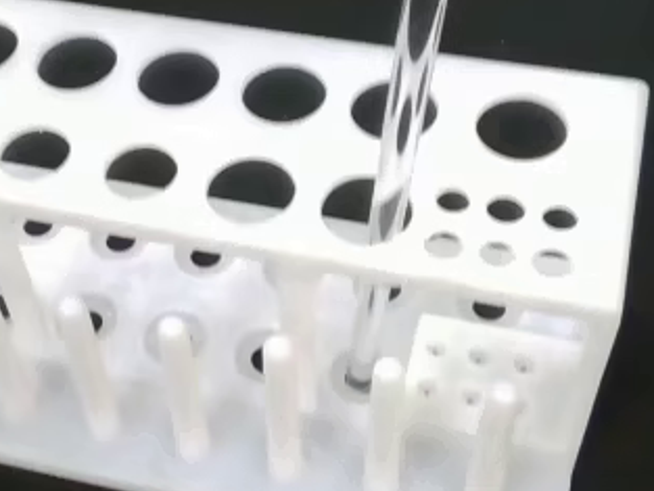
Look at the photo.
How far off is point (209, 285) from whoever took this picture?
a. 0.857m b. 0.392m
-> b. 0.392m
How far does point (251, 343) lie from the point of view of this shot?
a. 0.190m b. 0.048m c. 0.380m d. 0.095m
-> c. 0.380m
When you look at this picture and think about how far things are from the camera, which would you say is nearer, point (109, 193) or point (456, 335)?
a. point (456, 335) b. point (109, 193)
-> b. point (109, 193)
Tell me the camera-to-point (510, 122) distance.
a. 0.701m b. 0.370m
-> b. 0.370m
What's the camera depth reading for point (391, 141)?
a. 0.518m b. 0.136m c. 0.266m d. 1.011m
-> c. 0.266m
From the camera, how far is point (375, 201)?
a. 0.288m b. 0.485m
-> a. 0.288m
